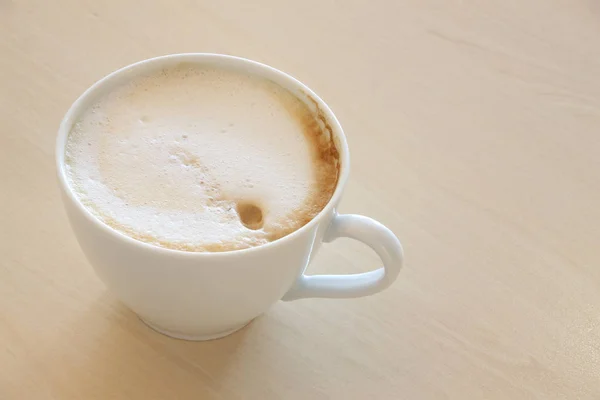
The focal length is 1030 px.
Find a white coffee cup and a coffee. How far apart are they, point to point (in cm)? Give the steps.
White coffee cup: pixel (233, 273), depth ≈ 32.0 cm
Coffee: pixel (201, 160), depth ≈ 34.7 cm
Difference across the image ≈ 3.8 cm
Depth difference = 34.7 − 32.0 = 2.7 cm
Straight-line distance = √(difference across the image² + depth difference²) = √(3.8² + 2.7²) = 4.7 cm
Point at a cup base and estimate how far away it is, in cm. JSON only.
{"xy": [193, 336], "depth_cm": 36.5}
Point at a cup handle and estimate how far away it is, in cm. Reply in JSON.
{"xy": [354, 280], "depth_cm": 36.2}
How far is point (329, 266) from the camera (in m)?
0.401
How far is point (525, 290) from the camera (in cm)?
40.3
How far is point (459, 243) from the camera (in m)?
0.415
